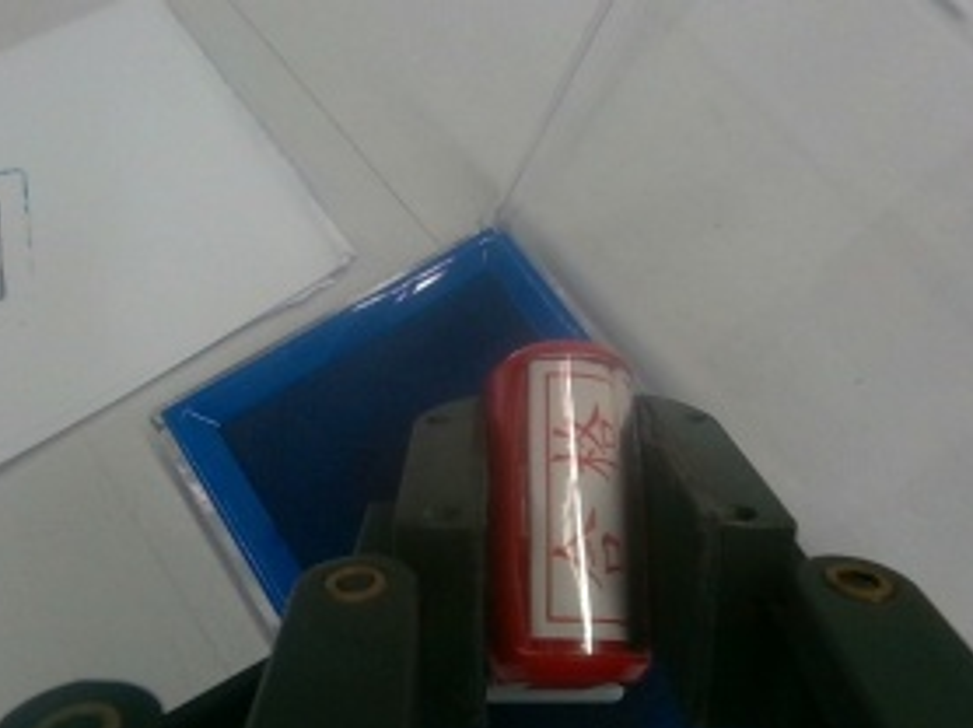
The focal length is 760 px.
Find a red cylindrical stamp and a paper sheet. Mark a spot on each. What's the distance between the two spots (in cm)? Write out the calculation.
Red cylindrical stamp: at (558, 397), depth ≈ 9.5 cm
Paper sheet: at (180, 236), depth ≈ 18.2 cm
Difference in the image plane ≈ 9.3 cm
Depth difference = 18.2 − 9.5 = 8.7 cm
Straight-line distance = √(difference in the image plane² + depth difference²) = √(9.3² + 8.7²) = 12.7 cm
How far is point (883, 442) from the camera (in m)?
0.17
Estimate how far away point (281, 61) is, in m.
0.20
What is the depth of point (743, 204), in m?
0.20
